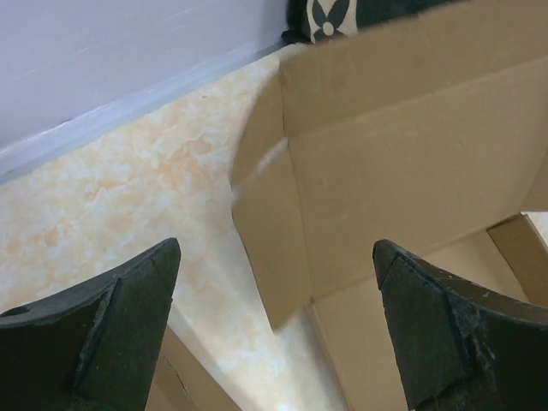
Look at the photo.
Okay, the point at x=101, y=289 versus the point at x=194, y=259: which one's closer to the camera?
the point at x=101, y=289
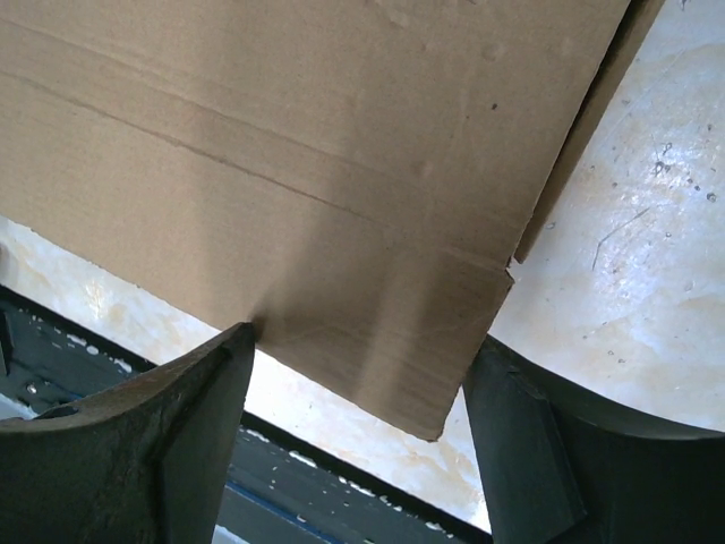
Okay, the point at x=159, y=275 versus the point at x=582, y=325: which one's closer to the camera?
the point at x=159, y=275
